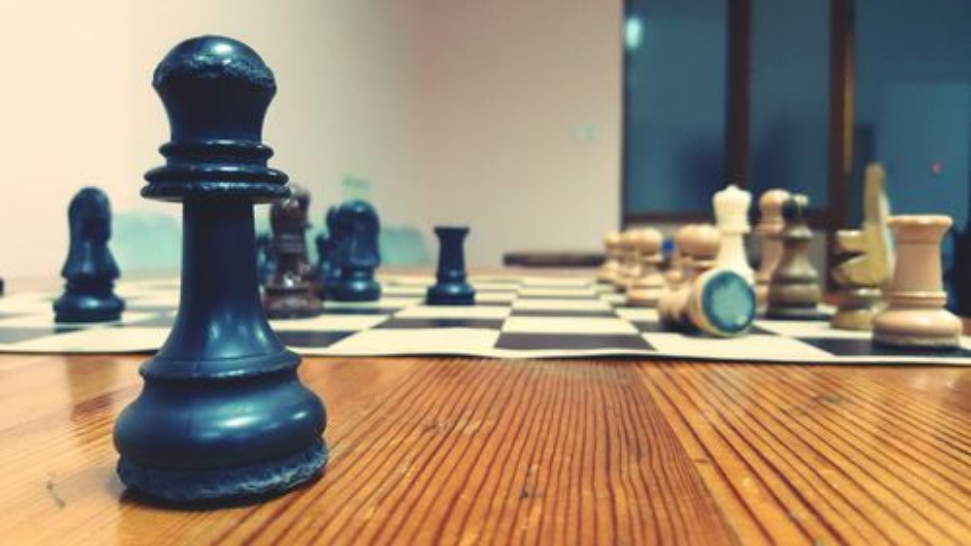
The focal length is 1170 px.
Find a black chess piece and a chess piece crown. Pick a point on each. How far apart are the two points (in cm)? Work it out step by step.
Black chess piece: pixel (220, 321), depth ≈ 20.6 cm
Chess piece crown: pixel (214, 123), depth ≈ 20.2 cm
Gap in the image plane ≈ 3.4 cm
Depth gap = 20.6 - 20.2 = 0.4 cm
Straight-line distance = sqrt(gap in the image plane^2 + depth gap^2) = sqrt(3.4^2 + 0.4^2) = 3.4 cm
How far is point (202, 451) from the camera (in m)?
0.19
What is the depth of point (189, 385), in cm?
20.1
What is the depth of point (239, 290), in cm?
20.9
